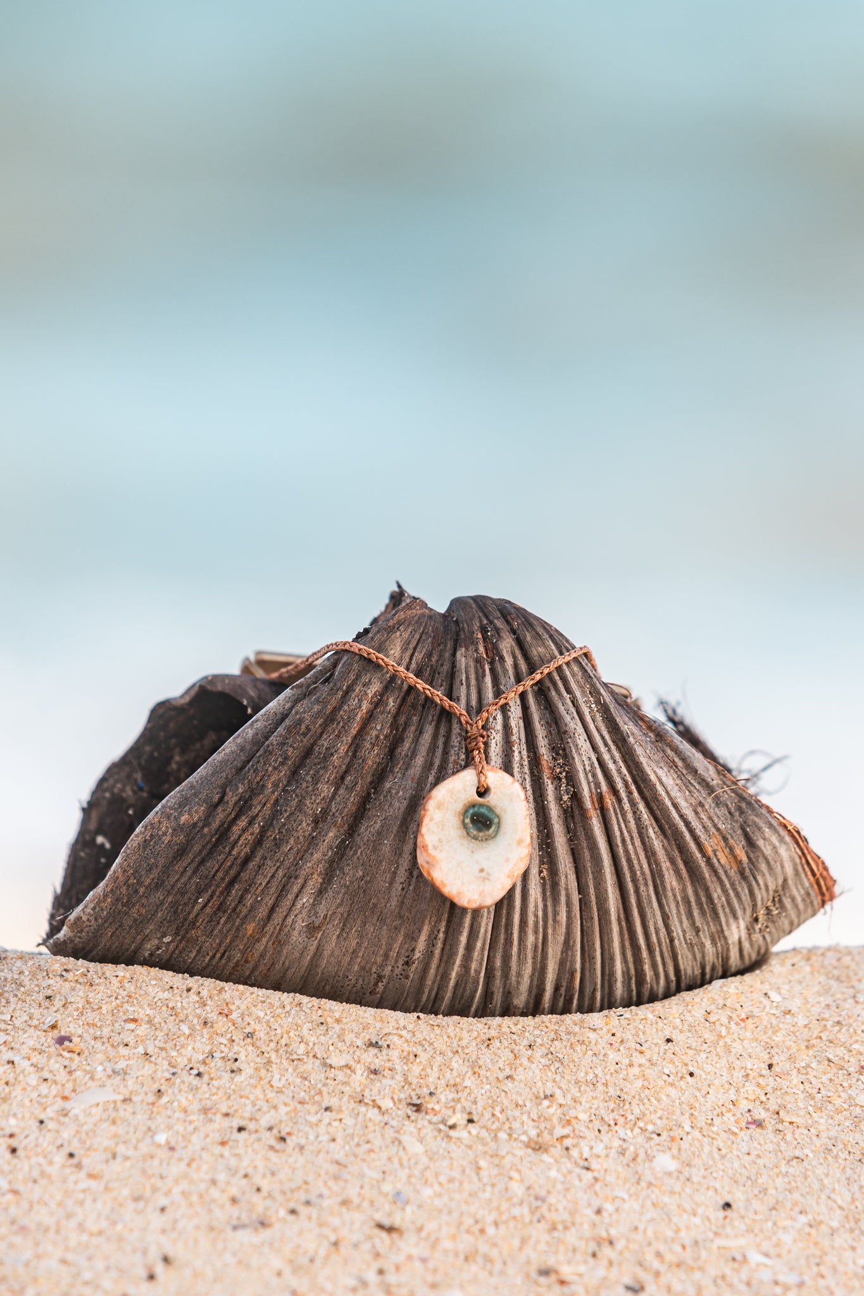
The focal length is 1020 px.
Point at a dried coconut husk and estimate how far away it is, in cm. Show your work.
Pixel: (352, 828)
Edges: (119, 854), (799, 834)
Apparent span = sqrt((799 - 119)^2 + (854 - 834)^2) = 680 px
Actual span ≈ 17.5 cm
Depth = focal length * actual span / apparent span = 1020 * 17.5 / 680 = 26.2 cm
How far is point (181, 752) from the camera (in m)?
0.353
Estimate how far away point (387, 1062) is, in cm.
22.7
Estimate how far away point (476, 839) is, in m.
0.243
